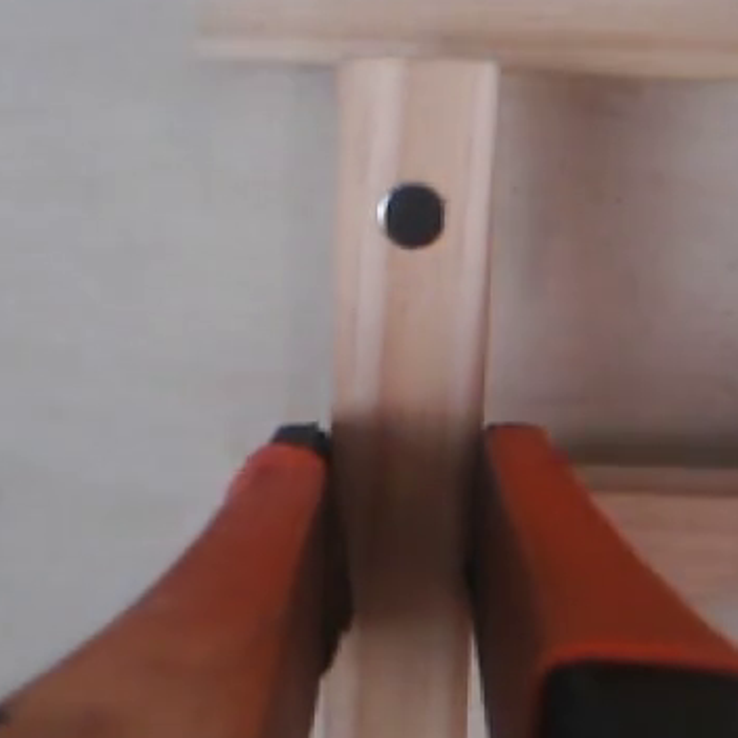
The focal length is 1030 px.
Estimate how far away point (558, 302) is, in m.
0.16
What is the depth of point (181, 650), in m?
0.07
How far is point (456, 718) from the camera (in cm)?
6.4
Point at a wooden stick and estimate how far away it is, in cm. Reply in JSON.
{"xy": [420, 122], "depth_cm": 10.2}
